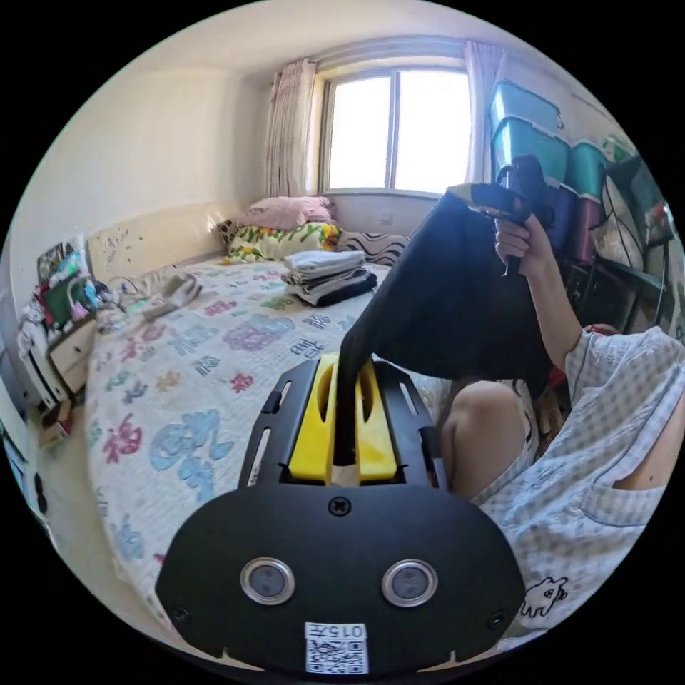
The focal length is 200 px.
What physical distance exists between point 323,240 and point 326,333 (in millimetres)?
1087

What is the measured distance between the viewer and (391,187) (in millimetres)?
1419

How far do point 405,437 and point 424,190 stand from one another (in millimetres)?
1955

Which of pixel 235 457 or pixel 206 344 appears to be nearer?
pixel 235 457

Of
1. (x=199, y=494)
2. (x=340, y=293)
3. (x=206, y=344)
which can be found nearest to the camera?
(x=199, y=494)

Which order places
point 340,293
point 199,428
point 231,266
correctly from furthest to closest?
point 231,266 > point 340,293 > point 199,428

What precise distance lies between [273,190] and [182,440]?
2408 millimetres

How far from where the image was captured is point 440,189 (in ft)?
4.050

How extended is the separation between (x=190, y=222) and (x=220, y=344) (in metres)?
2.007

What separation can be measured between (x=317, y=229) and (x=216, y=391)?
133.8 cm

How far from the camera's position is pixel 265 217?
138.5cm

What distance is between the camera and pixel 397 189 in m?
1.352

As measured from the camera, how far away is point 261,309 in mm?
620

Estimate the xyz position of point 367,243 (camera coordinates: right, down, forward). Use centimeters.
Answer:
(15.1, -76.2, 132.4)

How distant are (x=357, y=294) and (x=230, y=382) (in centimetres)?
54.1

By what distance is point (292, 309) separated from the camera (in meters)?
0.626

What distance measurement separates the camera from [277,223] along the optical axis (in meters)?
1.375

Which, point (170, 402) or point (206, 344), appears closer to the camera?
point (170, 402)

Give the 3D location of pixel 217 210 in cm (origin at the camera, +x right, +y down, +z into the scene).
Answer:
(-140.7, -150.5, 158.6)

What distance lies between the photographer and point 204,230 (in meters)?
1.545

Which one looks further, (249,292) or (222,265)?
(222,265)

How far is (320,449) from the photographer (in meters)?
0.067

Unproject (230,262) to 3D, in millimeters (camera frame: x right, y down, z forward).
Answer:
(-874, -656, 1278)
